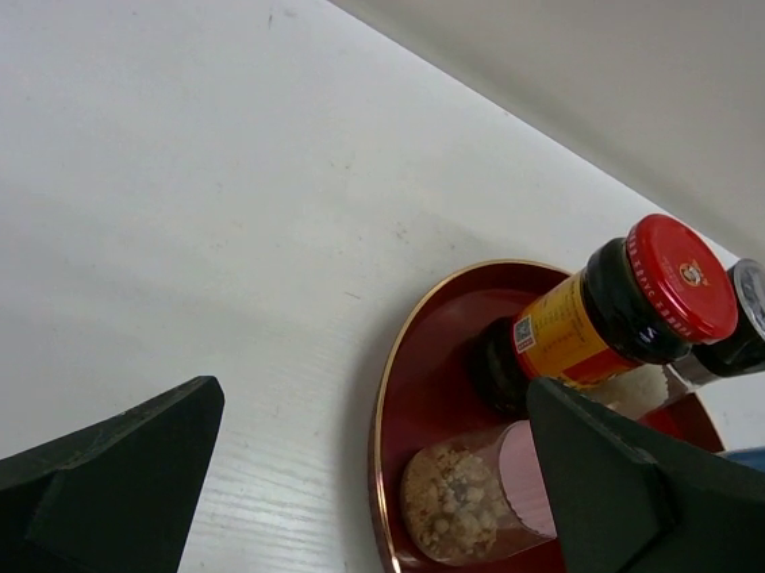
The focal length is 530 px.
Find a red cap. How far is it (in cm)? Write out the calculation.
Location: (679, 275)
Edges: (641, 221), (725, 337)
Size in pixels = sqrt((725 - 641)^2 + (337 - 221)^2) = 143 px
Actual size ≈ 6.3 cm
Distance = focal length * actual size / size in pixels = 530 * 6.3 / 143 = 23.3 cm
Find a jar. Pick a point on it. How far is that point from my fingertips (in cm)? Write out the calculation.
Where the fingertips would meet: pixel (371, 389), depth ≈ 14.9 cm
Jar: pixel (652, 295), depth ≈ 22.4 cm
Ahead = object depth - fingertip depth = 22.4 - 14.9 = 7.5 cm
Right of the fingertips ≈ 11.7 cm
Down from the fingertips ≈ -3.2 cm
Distance = sqrt(ahead^2 + right^2 + down^2) = sqrt(7.5^2 + 11.7^2 + (-3.2)^2) = 14.3 cm
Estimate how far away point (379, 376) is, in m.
0.300
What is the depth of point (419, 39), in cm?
49.2
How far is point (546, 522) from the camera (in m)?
0.199
